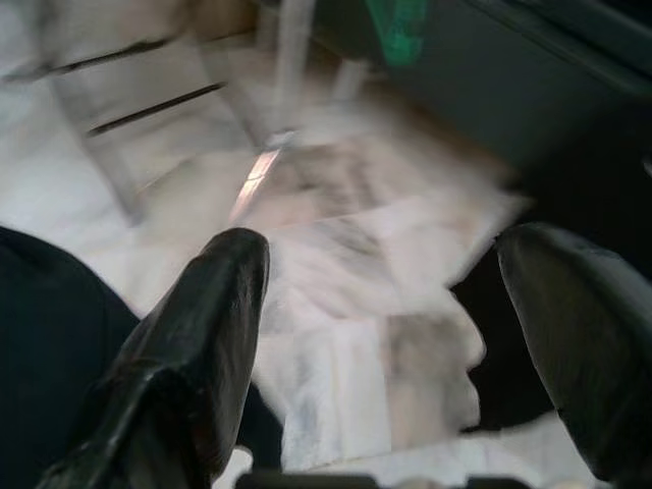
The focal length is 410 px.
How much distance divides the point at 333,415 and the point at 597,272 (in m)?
0.888

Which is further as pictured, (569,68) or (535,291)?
(569,68)

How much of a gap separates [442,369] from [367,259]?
33.5cm

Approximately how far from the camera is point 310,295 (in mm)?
996

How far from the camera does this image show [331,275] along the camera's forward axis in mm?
1045

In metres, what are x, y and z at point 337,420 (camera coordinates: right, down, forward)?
(0.026, 0.386, 0.875)

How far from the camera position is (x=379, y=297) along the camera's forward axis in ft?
3.457

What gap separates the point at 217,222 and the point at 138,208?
18.8 centimetres

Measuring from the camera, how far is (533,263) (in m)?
0.088

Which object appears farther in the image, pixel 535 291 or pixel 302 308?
pixel 302 308

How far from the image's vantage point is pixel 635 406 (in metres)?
0.061

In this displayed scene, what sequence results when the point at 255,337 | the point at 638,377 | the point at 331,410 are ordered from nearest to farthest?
the point at 638,377
the point at 255,337
the point at 331,410

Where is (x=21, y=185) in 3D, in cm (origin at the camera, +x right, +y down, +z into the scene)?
(-69.5, -12.4, 93.5)

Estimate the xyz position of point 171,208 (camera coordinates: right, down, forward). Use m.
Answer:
(-0.380, -0.078, 1.012)

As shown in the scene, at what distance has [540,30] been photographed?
979 millimetres

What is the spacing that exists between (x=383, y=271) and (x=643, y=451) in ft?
3.444

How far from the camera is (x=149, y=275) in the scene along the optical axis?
910 mm

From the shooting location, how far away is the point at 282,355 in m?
0.907

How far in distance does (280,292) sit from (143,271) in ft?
1.020

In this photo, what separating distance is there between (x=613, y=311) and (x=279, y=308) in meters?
0.918

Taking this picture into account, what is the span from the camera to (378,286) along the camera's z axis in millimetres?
1072

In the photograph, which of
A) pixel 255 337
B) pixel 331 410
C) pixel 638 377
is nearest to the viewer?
pixel 638 377

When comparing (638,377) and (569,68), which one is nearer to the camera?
(638,377)
